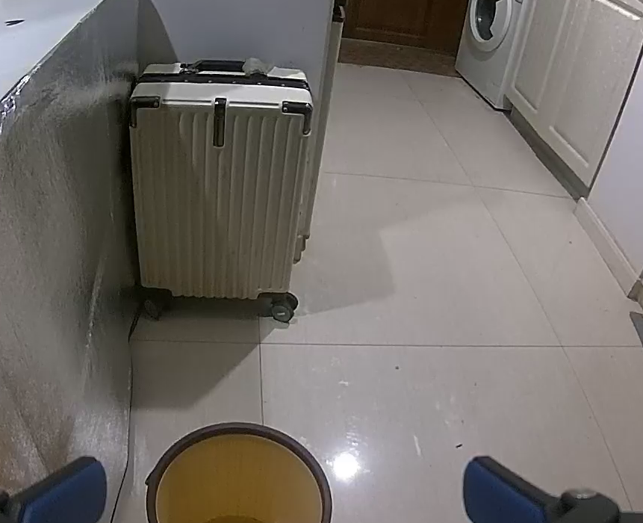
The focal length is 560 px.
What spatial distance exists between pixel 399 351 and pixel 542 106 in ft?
4.908

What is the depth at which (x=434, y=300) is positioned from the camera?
4.704 ft

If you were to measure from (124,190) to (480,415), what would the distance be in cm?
88.1

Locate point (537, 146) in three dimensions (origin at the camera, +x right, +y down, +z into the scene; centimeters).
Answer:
(94.7, -52.3, 228.9)

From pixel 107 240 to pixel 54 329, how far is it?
1.040ft

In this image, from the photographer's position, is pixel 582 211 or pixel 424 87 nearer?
pixel 582 211

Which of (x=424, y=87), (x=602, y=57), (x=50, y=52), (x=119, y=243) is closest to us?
(x=50, y=52)

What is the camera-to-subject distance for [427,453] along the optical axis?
3.478 ft

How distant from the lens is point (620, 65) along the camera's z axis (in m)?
1.645

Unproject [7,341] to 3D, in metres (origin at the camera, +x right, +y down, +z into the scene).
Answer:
(-0.283, 0.067, 0.442)

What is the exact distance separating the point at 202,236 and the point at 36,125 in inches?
25.52

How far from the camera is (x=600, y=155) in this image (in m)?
1.802

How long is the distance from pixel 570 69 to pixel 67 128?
1968 mm

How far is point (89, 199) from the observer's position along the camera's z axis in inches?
29.60

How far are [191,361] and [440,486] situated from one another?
0.585 meters

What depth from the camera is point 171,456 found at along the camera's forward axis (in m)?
0.707

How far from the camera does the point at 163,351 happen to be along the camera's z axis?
1.174 meters

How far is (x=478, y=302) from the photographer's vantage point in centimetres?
145.8

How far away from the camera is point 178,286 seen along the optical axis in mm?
1220

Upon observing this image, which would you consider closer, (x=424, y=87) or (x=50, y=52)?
(x=50, y=52)

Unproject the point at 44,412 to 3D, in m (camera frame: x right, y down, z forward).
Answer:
(-0.301, 0.159, 0.535)

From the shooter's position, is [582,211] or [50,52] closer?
[50,52]

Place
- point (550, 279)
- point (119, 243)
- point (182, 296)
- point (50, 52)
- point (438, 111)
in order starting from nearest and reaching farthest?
point (50, 52) < point (119, 243) < point (182, 296) < point (550, 279) < point (438, 111)
